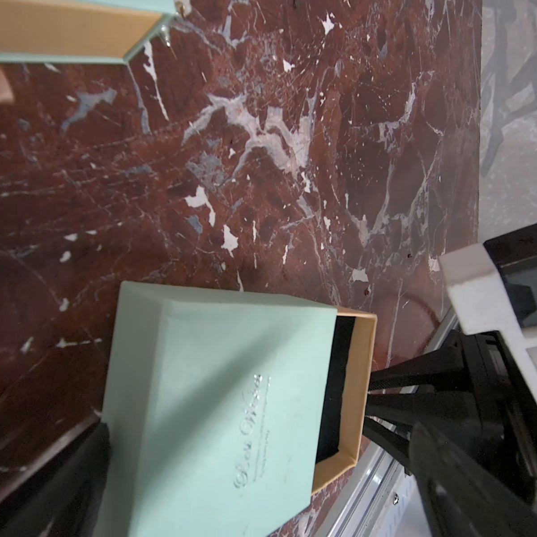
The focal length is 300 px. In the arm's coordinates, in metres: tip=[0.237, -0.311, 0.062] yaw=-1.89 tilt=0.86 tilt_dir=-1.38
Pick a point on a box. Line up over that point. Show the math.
Box: pixel (221, 359)
Spot straight below the gripper: (236, 422)
Offset right in the picture ≈ -0.005 m
Offset up in the picture ≈ 0.022 m
Picture right, in the arm's axes = (cos(yaw), sin(yaw)) = (cos(-1.89), sin(-1.89)) = (-0.314, -0.949)
Picture up, in the arm's axes = (-sin(yaw), cos(yaw)) = (0.949, -0.314)
Move = offset right × picture right + offset up × picture up = -0.005 × (-0.314, -0.949) + 0.022 × (0.949, -0.314) = (0.022, -0.002) m
Target = tip + move = (0.237, -0.311) + (0.022, -0.002) = (0.259, -0.313) m
Length of the move = √(0.022² + (-0.002)²) = 0.022 m
Lined up already (within 0.02 m)? 0.022 ≥ 0.02, so no
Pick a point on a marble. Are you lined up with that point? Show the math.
Marble: pixel (268, 161)
Spot straight below the gripper: (236, 422)
Offset right in the picture ≈ 0.054 m
Offset up in the picture ≈ 0.097 m
Picture right, in the arm's axes = (cos(yaw), sin(yaw)) = (cos(-1.89), sin(-1.89)) = (-0.314, -0.949)
Picture up, in the arm's axes = (-sin(yaw), cos(yaw)) = (0.949, -0.314)
Move = offset right × picture right + offset up × picture up = 0.054 × (-0.314, -0.949) + 0.097 × (0.949, -0.314) = (0.075, -0.082) m
Target = tip + move = (0.237, -0.311) + (0.075, -0.082) = (0.312, -0.393) m
Length of the move = √(0.075² + (-0.082)²) = 0.111 m
Lined up (within 0.02 m)? 0.111 ≥ 0.02, so no
